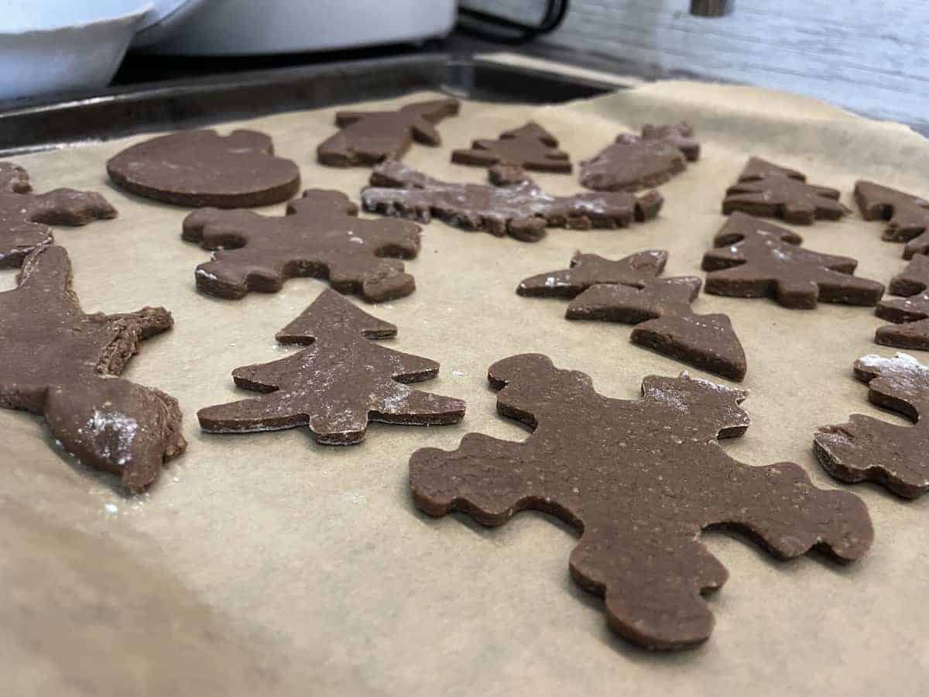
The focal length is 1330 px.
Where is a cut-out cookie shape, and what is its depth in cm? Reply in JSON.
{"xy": [636, 492], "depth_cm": 27.7}
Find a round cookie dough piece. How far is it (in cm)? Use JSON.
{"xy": [207, 169], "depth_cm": 42.1}
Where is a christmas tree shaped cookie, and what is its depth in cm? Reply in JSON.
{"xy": [334, 380], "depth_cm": 30.6}
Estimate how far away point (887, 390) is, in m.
0.320
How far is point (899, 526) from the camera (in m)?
0.281
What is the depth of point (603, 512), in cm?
27.1
